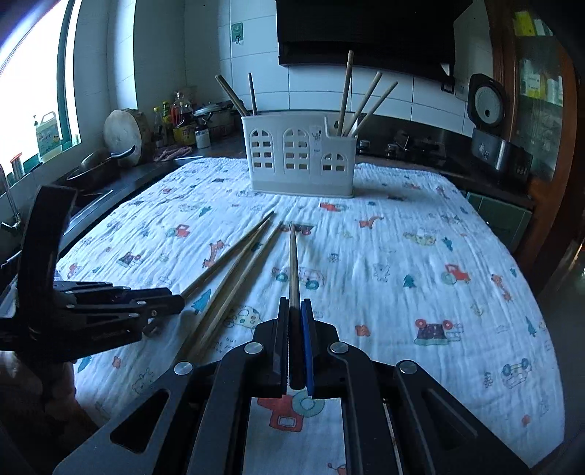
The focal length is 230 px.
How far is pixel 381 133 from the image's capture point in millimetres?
996

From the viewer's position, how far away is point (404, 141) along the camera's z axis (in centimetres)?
78.9

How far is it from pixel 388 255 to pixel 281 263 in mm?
125

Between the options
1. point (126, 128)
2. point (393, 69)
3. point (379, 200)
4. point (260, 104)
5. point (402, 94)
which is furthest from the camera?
point (260, 104)

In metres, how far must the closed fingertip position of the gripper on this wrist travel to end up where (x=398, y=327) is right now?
0.11

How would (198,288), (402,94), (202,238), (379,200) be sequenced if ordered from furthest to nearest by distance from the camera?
(402,94) → (379,200) → (202,238) → (198,288)

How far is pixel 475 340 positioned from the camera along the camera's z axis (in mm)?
147

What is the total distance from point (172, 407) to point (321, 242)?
0.24m

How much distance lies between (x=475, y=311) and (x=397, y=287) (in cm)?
9.7

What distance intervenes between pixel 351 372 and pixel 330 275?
16.5 cm

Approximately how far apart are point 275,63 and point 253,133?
37.87 inches

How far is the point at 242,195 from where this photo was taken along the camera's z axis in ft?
1.31

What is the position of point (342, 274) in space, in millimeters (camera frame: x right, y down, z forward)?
(53, 27, 229)

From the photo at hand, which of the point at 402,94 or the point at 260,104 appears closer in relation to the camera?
the point at 402,94

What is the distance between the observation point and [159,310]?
164 millimetres

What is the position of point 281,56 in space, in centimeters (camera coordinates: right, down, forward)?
(-4.9, -96.1, 81.5)

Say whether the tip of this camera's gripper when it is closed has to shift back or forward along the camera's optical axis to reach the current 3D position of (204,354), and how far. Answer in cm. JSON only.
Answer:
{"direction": "forward", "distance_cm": 3.0}

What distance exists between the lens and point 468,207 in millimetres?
367

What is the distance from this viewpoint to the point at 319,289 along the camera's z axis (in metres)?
0.21

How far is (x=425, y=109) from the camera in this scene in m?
0.86

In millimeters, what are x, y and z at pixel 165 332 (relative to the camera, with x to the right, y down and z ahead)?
(-116, 78, 175)

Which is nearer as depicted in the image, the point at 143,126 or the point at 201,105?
the point at 143,126

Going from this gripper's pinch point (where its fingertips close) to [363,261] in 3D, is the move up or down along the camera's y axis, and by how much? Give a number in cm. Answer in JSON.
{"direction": "up", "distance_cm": 2.3}

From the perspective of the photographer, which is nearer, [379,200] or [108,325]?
[108,325]

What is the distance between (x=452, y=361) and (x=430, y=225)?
0.23 m

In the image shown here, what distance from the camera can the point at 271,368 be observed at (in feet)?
0.24

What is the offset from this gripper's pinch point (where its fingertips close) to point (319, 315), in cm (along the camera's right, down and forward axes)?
(2.3, 2.2, 6.2)
